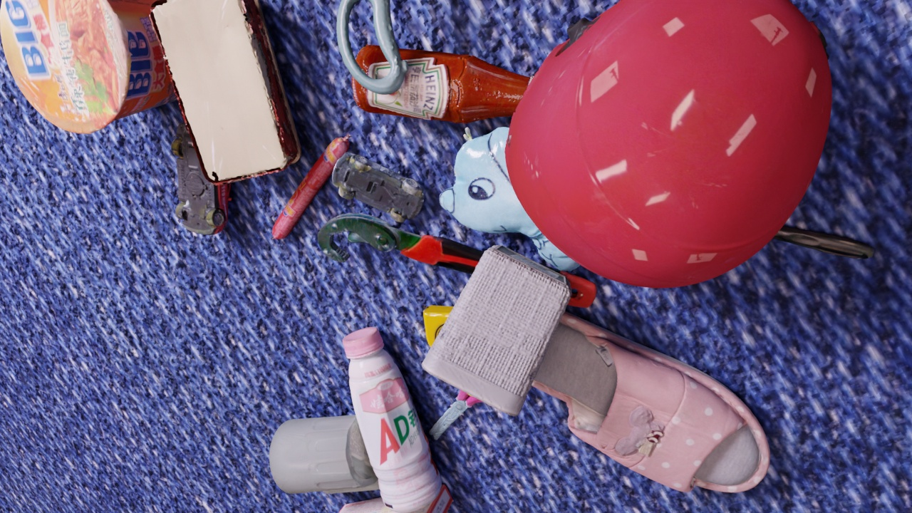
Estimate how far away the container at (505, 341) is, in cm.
55.9
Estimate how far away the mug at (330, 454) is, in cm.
75.1
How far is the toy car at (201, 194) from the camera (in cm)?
68.8
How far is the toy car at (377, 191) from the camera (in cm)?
62.3
